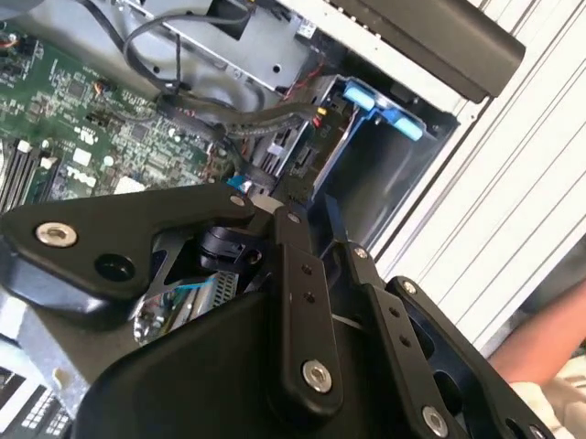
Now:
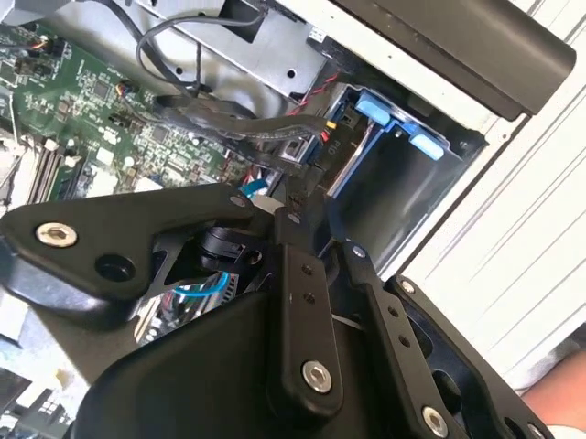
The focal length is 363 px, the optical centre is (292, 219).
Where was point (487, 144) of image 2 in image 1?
[459, 124]
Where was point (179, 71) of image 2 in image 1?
[156, 70]
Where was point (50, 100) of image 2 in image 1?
[21, 100]
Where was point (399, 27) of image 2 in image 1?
[383, 23]
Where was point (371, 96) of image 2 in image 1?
[357, 85]
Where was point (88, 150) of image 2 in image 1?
[63, 151]
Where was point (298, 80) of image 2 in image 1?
[283, 75]
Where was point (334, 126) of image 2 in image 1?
[325, 112]
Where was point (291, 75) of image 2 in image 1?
[277, 70]
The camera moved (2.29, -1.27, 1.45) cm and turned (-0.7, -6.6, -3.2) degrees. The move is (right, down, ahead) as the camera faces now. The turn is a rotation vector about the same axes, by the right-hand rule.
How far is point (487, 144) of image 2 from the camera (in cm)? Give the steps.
Same point in image 1: (459, 124)
Lens distortion: small
Without the rotation = (459, 124) rotated by (0.7, 6.6, 3.2) degrees = (519, 124)
Disparity in x = 519 − 487 = 32 px
Pixels from centre = 519 − 292 = 227 px
Depth = (focal length × move right − pixels from centre × move ahead) / disparity = (363 × 2.29 − 227 × 1.45) / 32 = (831.27 − 329.15) / 32 = 502.12 / 32 = 15.7 cm
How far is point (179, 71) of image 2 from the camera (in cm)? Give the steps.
Same point in image 1: (156, 70)
Lens distortion: small
Without the rotation = (156, 70) rotated by (0.7, 6.6, 3.2) degrees = (210, 64)
Disparity in x = 210 − 179 = 31 px
Pixels from centre = 210 − 292 = -82 px
Depth = (focal length × move right − pixels from centre × move ahead) / disparity = (363 × 2.29 − (-82) × 1.45) / 31 = (831.27 − (-118.9)) / 31 = 950.17 / 31 = 30.7 cm
